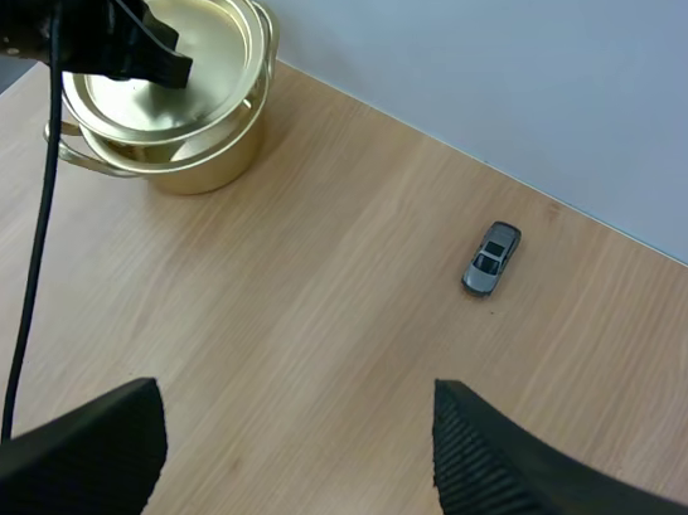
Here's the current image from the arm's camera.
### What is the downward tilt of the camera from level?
about 65°

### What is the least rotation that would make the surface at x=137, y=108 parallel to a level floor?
about 11°

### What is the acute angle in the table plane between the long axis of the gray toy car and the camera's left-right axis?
about 58°

